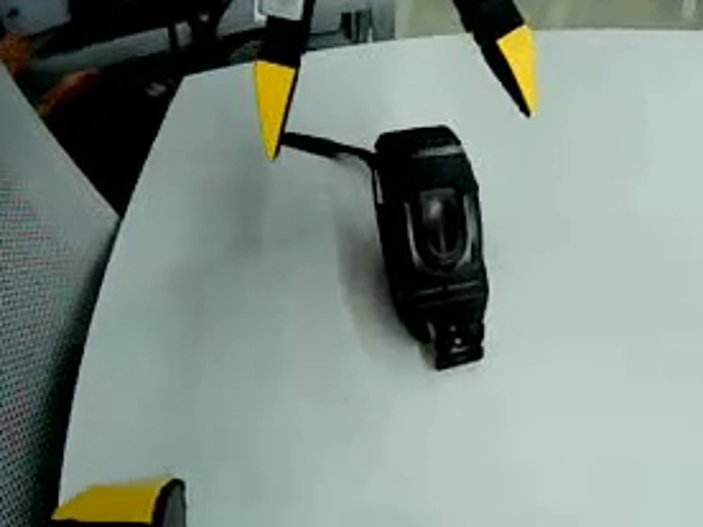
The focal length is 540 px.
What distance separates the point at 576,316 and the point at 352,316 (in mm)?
118

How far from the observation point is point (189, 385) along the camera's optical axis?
0.865 feet

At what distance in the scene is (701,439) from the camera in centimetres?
19.6

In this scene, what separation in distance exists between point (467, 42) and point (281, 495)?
539mm

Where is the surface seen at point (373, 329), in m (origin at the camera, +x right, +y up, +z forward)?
(0.011, -0.034, 0.277)

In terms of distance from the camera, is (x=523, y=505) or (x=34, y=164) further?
(x=34, y=164)

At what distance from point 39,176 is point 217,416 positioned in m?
0.218

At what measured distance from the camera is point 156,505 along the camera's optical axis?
9.5 cm

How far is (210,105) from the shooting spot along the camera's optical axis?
0.518 m

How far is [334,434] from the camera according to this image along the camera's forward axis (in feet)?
0.766

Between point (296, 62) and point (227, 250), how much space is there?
0.448ft

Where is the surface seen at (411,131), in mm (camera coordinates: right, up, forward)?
(28, 65, 257)

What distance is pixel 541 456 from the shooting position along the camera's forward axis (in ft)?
0.684

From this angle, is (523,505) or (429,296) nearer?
(523,505)

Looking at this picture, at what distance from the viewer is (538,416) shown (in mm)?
224

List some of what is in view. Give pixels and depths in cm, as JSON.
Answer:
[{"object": "tape measure", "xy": [436, 235], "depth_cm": 23.4}]

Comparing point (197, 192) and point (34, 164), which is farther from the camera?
point (197, 192)

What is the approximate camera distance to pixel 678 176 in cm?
34.5
